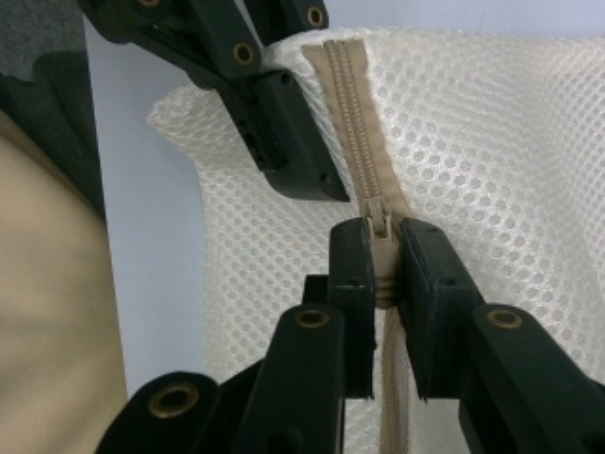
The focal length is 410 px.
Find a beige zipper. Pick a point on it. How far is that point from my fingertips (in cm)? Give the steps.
Where the fingertips would meet: pixel (379, 250), depth ≈ 11.2 cm
Beige zipper: pixel (337, 61), depth ≈ 11.4 cm
Forward = object depth - fingertip depth = 11.4 - 11.2 = 0.2 cm
Right of the fingertips ≈ -1.2 cm
Down from the fingertips ≈ -5.3 cm
Total distance = sqrt(forward^2 + right^2 + down^2) = sqrt(0.2^2 + (-1.2)^2 + (-5.3)^2) = 5.4 cm
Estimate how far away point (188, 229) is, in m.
0.170
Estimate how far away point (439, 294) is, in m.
0.070
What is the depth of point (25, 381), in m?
0.182
